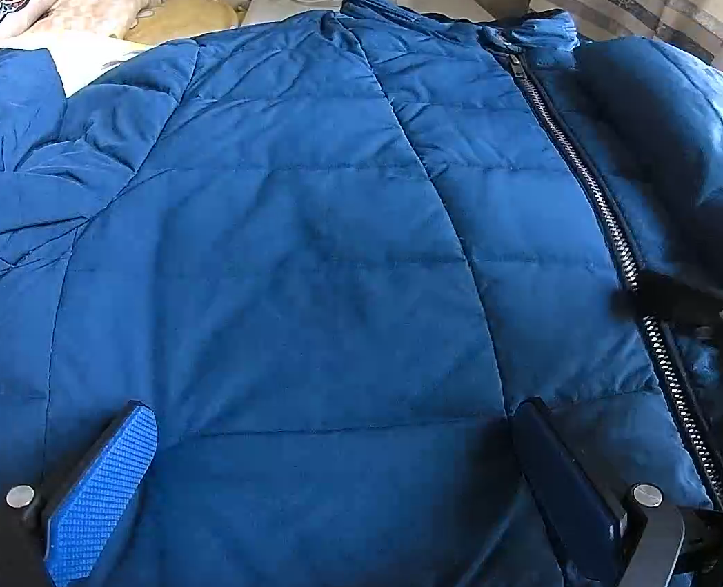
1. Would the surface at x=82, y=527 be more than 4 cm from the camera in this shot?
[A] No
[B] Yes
B
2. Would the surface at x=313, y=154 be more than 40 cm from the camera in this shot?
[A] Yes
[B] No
B
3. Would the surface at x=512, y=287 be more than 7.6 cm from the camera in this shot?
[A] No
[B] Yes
B
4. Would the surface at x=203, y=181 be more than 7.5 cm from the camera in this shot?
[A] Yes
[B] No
A
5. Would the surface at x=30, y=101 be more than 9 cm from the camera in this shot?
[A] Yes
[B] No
A
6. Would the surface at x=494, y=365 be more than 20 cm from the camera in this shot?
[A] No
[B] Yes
A
